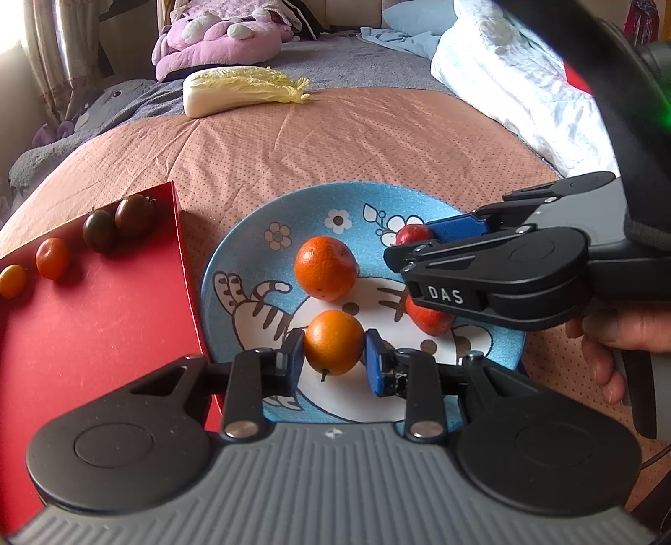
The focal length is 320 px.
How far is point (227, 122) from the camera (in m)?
0.414
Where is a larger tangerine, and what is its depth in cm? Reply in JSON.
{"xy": [326, 268], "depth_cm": 19.0}
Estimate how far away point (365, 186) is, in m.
0.257
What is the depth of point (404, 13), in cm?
97.1
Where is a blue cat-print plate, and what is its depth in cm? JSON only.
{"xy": [235, 252], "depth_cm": 21.2}
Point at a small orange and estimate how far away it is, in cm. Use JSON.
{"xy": [334, 342], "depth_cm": 14.0}
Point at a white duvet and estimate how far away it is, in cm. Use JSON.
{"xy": [524, 84], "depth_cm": 34.3}
